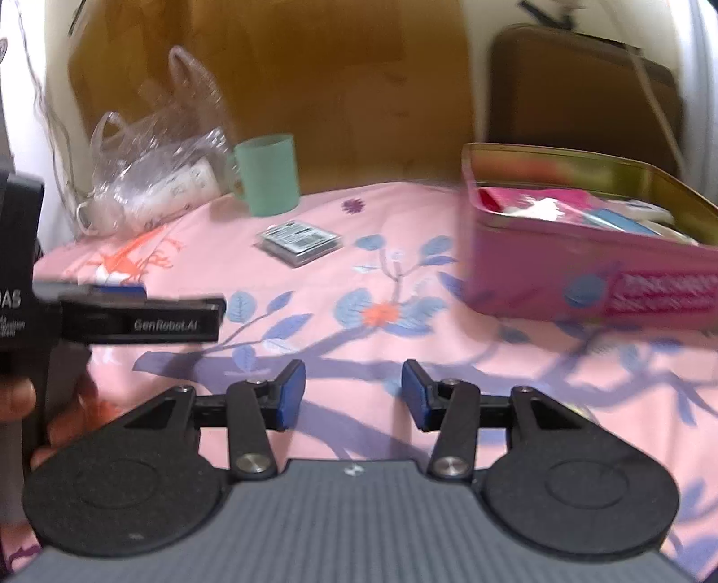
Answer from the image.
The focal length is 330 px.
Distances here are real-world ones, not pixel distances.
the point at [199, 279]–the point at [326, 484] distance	0.277 metres
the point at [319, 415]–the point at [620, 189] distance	0.511 metres
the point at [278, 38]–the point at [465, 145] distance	0.320 metres
